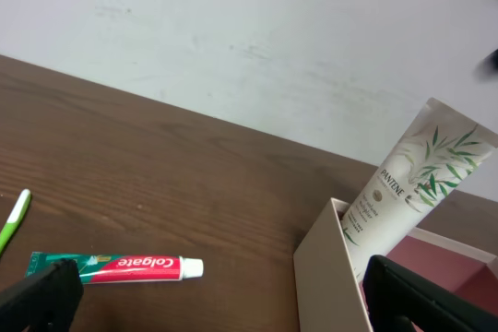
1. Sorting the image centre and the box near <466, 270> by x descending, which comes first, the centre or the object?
the object
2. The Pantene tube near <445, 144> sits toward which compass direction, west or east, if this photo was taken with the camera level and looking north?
east
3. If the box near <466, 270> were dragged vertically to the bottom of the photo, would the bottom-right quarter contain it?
yes
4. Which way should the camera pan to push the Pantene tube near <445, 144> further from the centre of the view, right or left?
left
